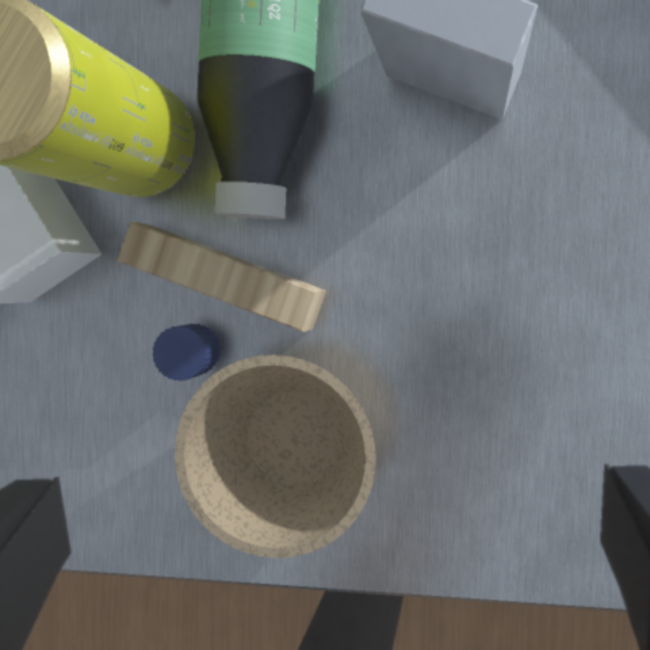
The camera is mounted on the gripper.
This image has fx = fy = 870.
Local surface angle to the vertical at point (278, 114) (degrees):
46 degrees
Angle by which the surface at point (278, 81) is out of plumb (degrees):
55 degrees
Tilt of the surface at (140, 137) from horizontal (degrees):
90 degrees
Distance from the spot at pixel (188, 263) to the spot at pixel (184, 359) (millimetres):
42 mm
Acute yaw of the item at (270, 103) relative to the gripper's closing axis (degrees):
85 degrees
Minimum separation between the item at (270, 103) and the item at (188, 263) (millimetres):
16 mm
